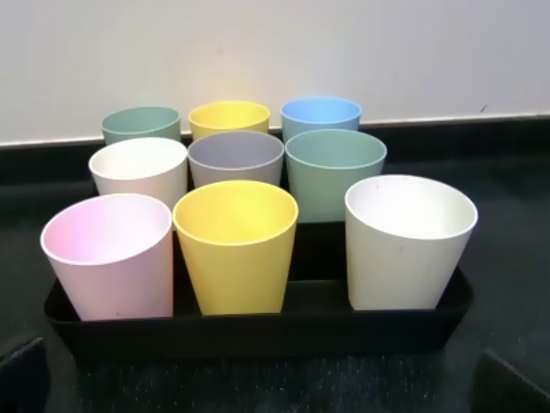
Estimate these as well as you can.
If the pink cup @ column 106, row 238 shifted slightly left in the frame, would the horizontal distance between the pink cup @ column 106, row 238 and the yellow cup @ column 235, row 216 shrink?
No.
In a horizontally flipped copy of this photo, is the white cup @ column 412, row 217 to the left or right of the yellow cup @ column 235, row 216?
Left.
Which is nearer the left edge of the frame, the white cup @ column 412, row 217 or the pink cup @ column 106, row 238?
The pink cup.
